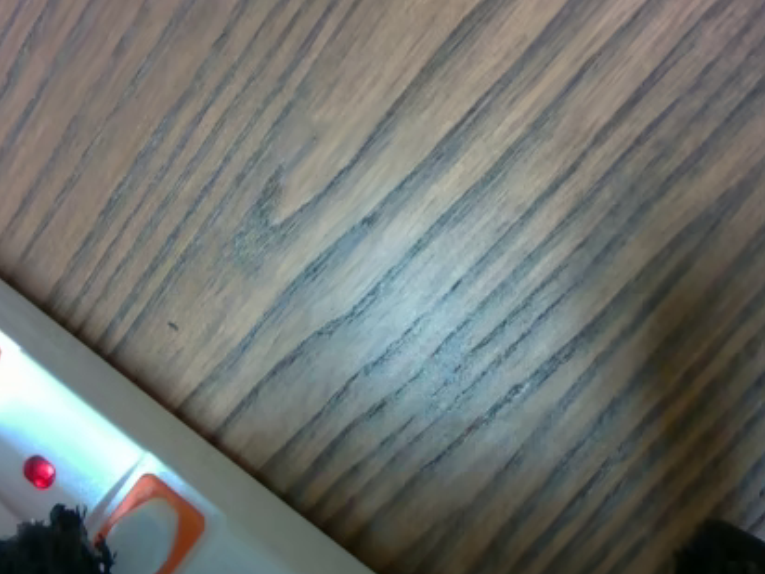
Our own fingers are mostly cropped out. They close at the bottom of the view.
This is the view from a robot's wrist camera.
Q1. Is the small red light at column 39, row 469 on the gripper's right or left side? Reply in plain English.
A1. The small red light at column 39, row 469? left.

